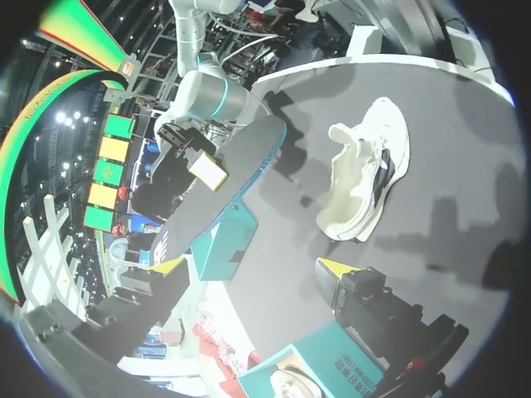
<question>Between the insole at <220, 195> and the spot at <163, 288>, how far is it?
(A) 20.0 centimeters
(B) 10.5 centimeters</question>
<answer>B</answer>
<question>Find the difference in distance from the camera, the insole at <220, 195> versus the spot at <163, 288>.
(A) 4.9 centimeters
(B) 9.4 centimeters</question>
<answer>B</answer>
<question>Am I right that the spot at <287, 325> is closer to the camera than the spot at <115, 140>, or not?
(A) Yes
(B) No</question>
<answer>A</answer>
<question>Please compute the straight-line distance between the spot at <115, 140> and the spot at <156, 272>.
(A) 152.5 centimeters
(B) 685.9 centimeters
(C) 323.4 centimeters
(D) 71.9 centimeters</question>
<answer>B</answer>
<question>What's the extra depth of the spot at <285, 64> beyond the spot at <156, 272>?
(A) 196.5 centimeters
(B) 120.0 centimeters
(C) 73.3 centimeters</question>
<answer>A</answer>
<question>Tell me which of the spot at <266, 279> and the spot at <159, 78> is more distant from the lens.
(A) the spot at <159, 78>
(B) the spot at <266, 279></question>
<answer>A</answer>
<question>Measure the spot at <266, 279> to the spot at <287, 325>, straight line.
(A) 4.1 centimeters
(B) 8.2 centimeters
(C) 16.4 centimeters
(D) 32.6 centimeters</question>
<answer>C</answer>
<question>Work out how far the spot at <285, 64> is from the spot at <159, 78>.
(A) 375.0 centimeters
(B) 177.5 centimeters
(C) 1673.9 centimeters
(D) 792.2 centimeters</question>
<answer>B</answer>
